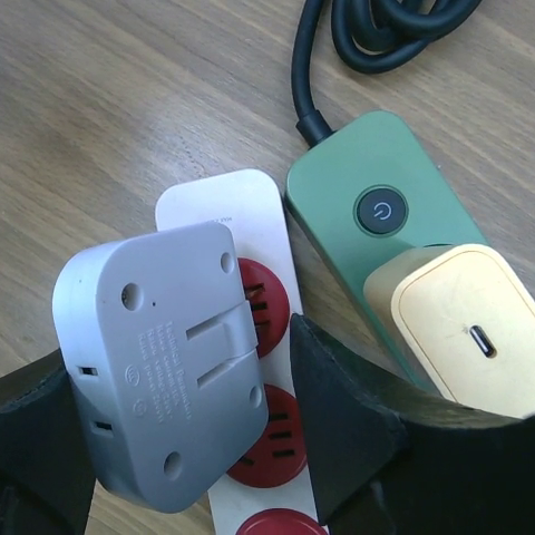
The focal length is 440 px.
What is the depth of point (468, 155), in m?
0.170
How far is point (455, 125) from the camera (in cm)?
17.0
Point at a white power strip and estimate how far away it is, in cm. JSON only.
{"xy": [242, 200], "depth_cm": 15.4}
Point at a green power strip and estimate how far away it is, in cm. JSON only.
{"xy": [368, 195], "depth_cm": 14.6}
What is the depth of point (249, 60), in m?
0.181
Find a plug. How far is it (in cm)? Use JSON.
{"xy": [153, 317], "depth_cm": 10.3}
